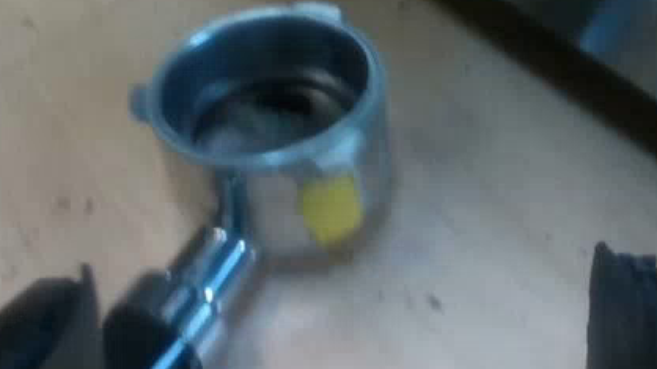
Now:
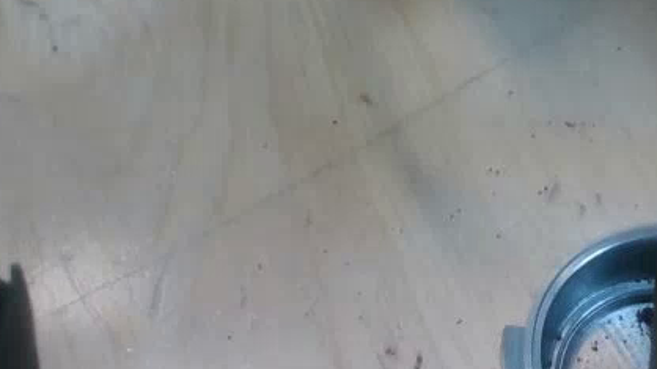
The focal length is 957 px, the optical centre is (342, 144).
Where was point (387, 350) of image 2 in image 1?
[59, 202]
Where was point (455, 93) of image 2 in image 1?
[107, 10]
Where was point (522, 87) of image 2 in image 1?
[164, 0]
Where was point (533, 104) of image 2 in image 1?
[174, 11]
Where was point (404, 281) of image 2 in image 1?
[71, 149]
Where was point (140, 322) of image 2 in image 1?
out of view
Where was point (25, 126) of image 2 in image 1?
out of view
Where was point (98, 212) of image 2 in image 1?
out of view
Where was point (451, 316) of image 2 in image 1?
[115, 167]
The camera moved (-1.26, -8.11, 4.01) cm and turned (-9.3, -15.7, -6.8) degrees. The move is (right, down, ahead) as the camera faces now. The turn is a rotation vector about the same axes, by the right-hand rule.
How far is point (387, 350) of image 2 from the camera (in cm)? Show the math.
Same point in image 1: (59, 202)
Lens distortion: small
Corrected for the turn = (59, 202) rotated by (9.3, 15.7, 6.8) degrees = (333, 29)
Parallax in y = 29 − 350 = -321 px
Pixels from centre = 29 − 144 = -115 px
Depth = (focal length × move down − pixels from centre × move ahead) ÷ parallax = (957 × (-8.11) − (-115) × 4.01) ÷ (-321) = (-7761.27 − (-461.15)) ÷ (-321) = -7300.12 ÷ (-321) = 22.7 cm
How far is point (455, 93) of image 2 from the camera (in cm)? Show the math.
Same point in image 1: (107, 10)
Lens distortion: small
Corrected for the turn = (107, 10) rotated by (9.3, 15.7, 6.8) degrees = (397, -160)
Parallax in y = -160 − 93 = -253 px
Pixels from centre = -160 − 144 = -304 px
Depth = (focal length × move down − pixels from centre × move ahead) ÷ parallax = (957 × (-8.11) − (-304) × 4.01) ÷ (-253) = (-7761.27 − (-1219.04)) ÷ (-253) = -6542.23 ÷ (-253) = 25.9 cm
